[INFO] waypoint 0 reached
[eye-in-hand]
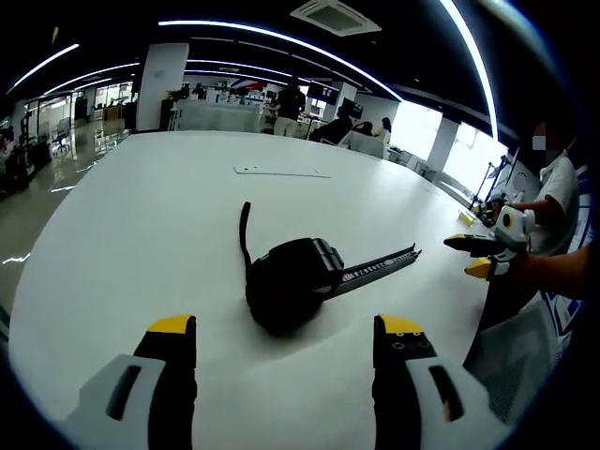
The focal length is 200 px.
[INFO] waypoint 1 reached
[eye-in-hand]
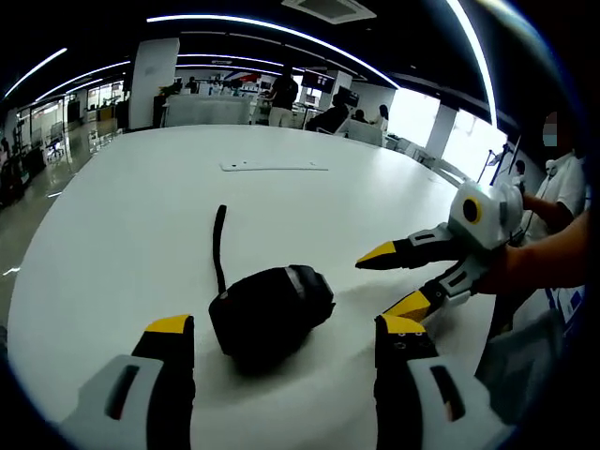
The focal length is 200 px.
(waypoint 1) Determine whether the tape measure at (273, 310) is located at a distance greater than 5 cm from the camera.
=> Yes
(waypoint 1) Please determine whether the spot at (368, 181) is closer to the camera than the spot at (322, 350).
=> No
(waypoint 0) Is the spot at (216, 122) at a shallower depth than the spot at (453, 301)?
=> No
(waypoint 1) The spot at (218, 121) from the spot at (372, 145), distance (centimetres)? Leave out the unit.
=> 115.0
